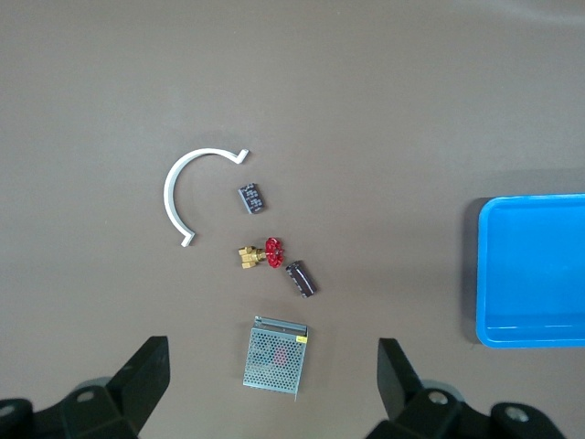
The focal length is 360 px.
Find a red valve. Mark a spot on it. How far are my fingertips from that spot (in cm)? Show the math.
Where the fingertips would meet: at (273, 357), depth: about 16.4 cm
Red valve: at (275, 251), depth: about 59.4 cm
Ahead = object depth - fingertip depth = 59.4 - 16.4 = 43.0 cm
Right of the fingertips: about -2.3 cm
Down from the fingertips: about -1.6 cm
Straight-line distance = sqrt(ahead^2 + right^2 + down^2) = sqrt(43.0^2 + (-2.3)^2 + (-1.6)^2) = 43.1 cm
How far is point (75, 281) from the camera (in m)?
0.653
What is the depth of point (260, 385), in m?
0.627
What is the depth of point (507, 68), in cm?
58.6
